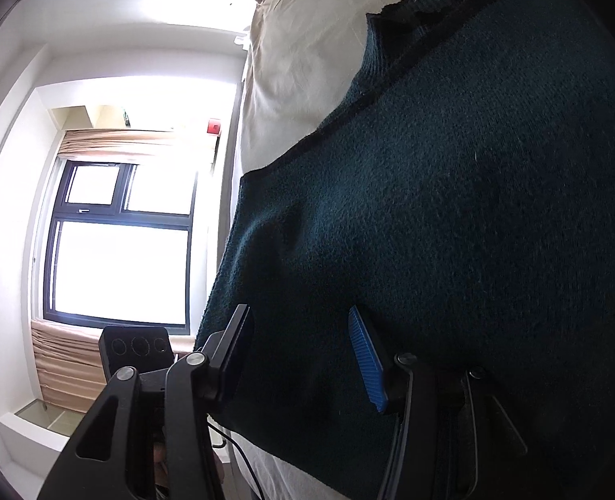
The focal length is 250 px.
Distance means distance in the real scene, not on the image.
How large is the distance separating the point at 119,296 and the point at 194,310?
3.025ft

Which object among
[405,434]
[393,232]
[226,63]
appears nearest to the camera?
[405,434]

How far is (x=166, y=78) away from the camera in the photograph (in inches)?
51.60

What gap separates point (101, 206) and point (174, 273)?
1189mm

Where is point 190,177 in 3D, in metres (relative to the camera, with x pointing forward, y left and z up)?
(2.356, 1.246, 0.770)

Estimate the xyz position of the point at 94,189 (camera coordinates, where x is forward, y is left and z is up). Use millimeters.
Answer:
(1974, 2400, 679)

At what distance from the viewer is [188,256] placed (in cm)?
229.3

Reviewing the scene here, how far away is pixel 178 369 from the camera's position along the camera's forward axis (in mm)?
72

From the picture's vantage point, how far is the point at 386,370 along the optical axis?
0.251 feet

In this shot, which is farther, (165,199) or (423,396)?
(165,199)

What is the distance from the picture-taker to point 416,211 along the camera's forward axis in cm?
9.7

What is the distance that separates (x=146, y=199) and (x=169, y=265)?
0.757m

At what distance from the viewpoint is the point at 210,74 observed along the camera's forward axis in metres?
1.426

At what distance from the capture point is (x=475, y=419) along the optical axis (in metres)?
0.048

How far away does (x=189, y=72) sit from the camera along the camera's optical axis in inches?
53.64

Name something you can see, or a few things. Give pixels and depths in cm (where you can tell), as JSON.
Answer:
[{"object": "sweater", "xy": [448, 209], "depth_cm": 8.7}, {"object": "bright window", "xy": [118, 246]}]

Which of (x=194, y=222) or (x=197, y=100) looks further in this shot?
(x=194, y=222)

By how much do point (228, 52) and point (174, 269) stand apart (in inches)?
83.50
